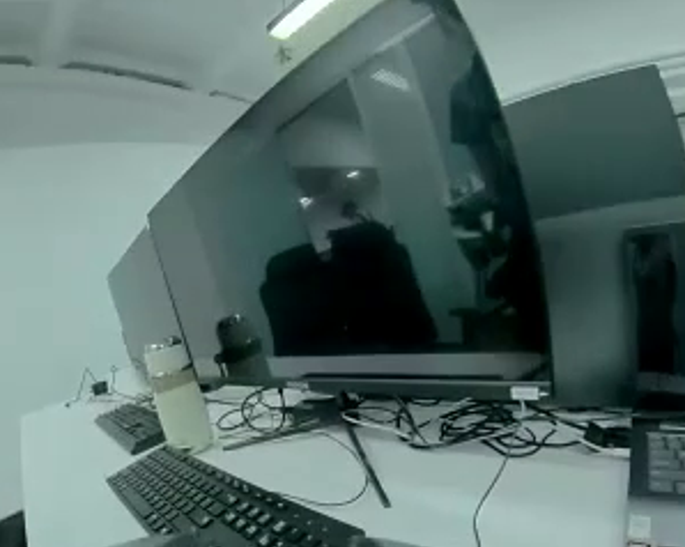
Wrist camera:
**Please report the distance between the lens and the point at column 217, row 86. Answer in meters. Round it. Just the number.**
3.28

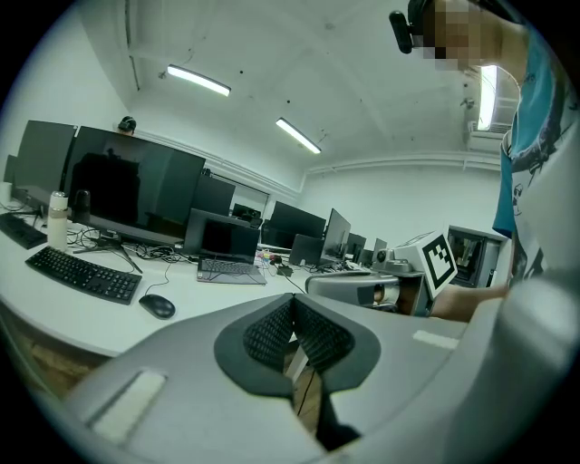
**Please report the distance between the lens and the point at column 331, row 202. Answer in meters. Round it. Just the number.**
3.42

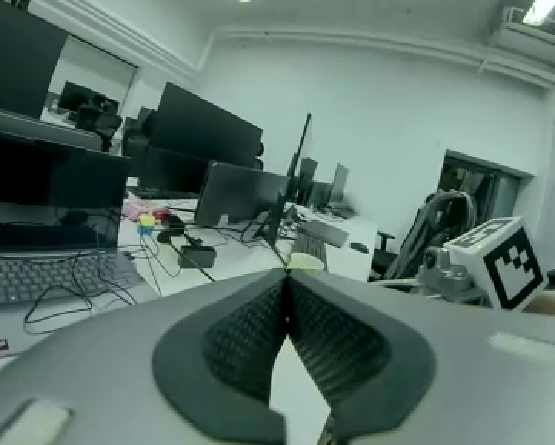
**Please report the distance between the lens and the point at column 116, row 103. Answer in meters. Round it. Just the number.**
1.97

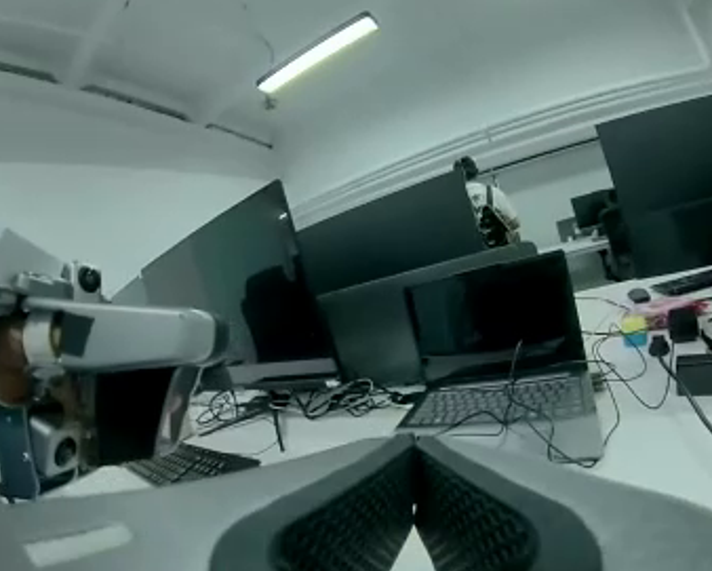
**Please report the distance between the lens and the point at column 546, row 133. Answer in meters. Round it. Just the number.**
2.54

